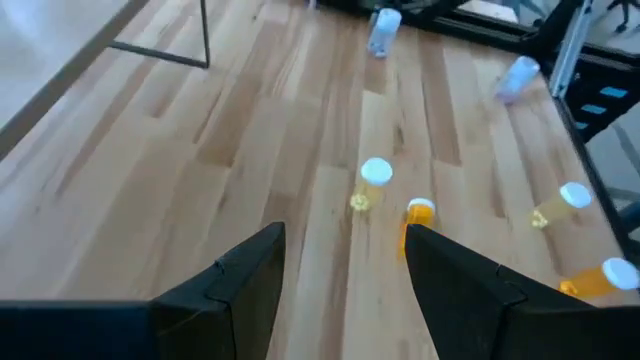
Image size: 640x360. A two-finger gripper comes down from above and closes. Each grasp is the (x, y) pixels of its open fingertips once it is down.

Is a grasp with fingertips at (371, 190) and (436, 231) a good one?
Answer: No

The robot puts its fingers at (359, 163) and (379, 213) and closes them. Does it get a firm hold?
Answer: Yes

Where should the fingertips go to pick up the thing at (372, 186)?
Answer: [[346, 175], [389, 198]]

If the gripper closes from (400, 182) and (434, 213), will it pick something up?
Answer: No

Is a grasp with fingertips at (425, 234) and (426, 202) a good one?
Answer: Yes

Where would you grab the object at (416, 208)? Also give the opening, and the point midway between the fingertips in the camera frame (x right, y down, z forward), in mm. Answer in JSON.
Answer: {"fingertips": [[400, 198], [436, 228]], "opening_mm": 49, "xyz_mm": [102, 32, 343]}

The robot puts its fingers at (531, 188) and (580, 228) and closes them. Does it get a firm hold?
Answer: Yes

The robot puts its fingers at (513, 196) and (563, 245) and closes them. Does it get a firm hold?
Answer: No

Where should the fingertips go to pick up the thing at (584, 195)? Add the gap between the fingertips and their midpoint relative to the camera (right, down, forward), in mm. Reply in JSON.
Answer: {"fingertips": [[539, 190], [573, 226]], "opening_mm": 48, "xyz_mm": [251, 27, 344]}

